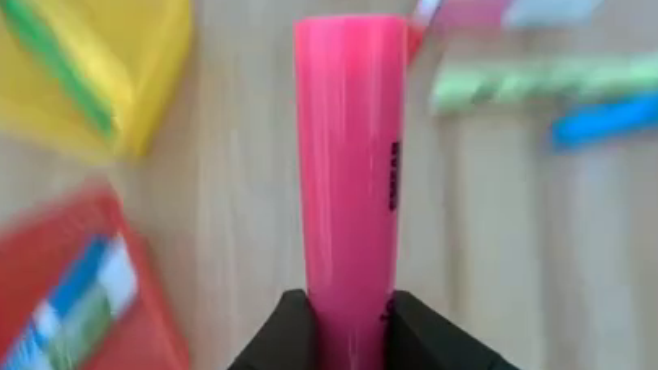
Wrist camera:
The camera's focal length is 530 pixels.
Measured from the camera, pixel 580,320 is 27.5 centimetres away.
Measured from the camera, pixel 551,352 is 27.2 centimetres away.
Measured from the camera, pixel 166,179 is 30.8 centimetres away.
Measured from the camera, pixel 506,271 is 28.3 centimetres away.
